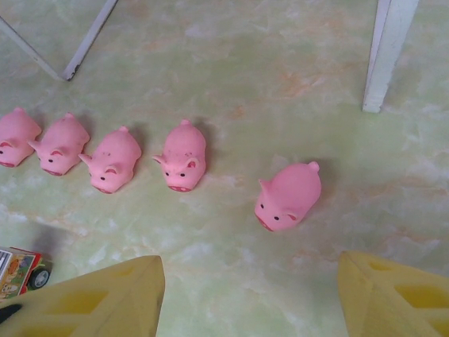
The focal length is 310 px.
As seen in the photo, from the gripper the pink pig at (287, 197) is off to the right.
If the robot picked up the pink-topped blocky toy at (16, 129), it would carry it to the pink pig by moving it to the right in the frame.
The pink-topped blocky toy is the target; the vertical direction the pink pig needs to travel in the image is up.
